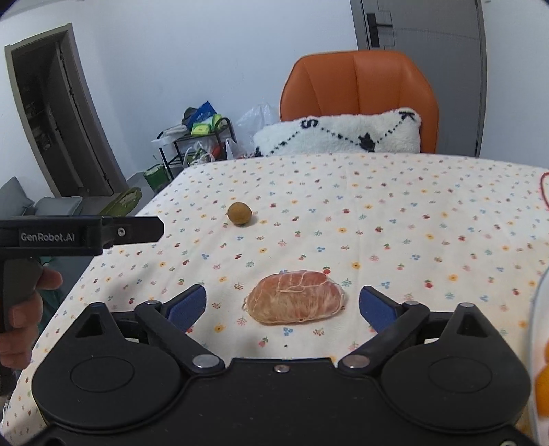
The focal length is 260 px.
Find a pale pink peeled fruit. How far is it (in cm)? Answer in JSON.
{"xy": [296, 296], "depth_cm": 18.2}
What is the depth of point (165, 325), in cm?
7.2
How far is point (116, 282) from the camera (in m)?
0.25
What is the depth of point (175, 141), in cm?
186.3
